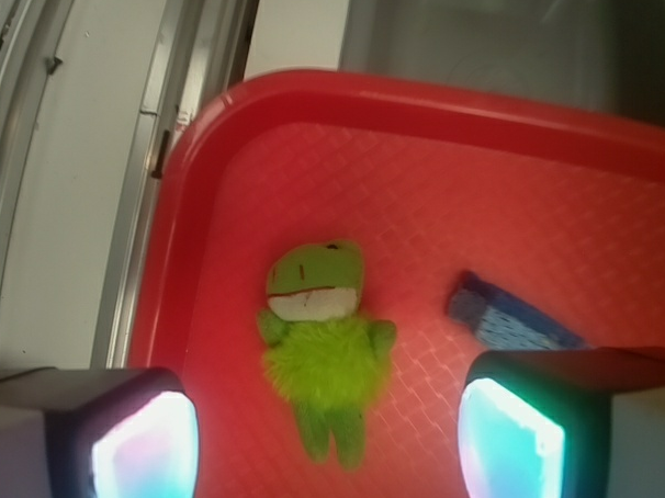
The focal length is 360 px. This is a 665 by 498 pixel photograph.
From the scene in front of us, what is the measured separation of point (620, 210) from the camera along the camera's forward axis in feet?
0.51

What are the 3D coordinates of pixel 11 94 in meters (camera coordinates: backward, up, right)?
(-0.180, 0.087, -0.180)

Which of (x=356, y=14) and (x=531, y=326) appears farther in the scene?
(x=356, y=14)

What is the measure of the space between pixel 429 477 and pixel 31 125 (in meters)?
0.27

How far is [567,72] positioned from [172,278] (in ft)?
0.68

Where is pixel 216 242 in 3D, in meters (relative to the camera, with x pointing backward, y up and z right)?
(-0.159, 0.003, -0.051)

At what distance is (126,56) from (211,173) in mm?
96

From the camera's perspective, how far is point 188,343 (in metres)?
0.16

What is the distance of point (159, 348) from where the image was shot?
14.5 centimetres

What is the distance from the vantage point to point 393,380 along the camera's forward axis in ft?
0.50

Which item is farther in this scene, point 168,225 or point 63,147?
point 63,147

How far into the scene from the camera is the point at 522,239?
15.5cm

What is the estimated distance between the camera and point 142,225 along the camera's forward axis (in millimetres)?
154

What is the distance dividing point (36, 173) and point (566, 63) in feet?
0.92

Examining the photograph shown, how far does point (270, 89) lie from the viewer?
15.2 centimetres

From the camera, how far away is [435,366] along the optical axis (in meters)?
0.15

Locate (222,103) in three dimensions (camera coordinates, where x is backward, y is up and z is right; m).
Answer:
(-0.150, 0.062, -0.046)

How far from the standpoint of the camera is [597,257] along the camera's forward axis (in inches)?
6.06

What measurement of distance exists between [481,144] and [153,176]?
14.6 centimetres

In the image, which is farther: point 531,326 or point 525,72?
point 525,72

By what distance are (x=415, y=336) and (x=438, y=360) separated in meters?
0.01
